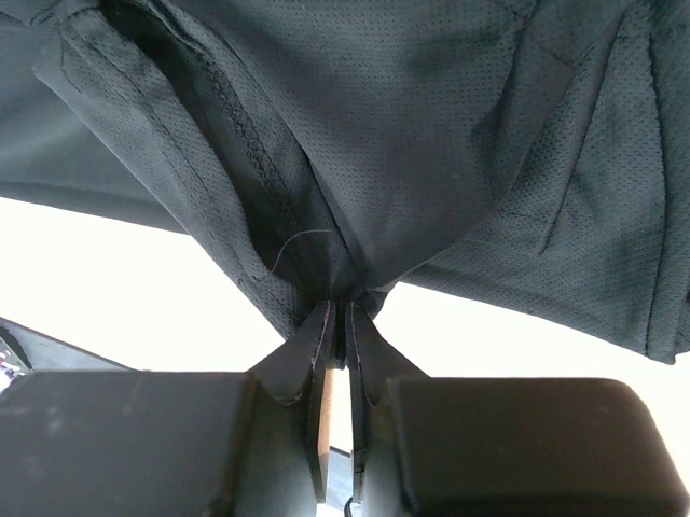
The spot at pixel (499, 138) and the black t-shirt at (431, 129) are 0.7 inches apart.
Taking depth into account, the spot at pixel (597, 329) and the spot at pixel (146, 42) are 6.9 inches apart.
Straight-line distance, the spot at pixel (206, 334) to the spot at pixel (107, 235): 3.4 inches.
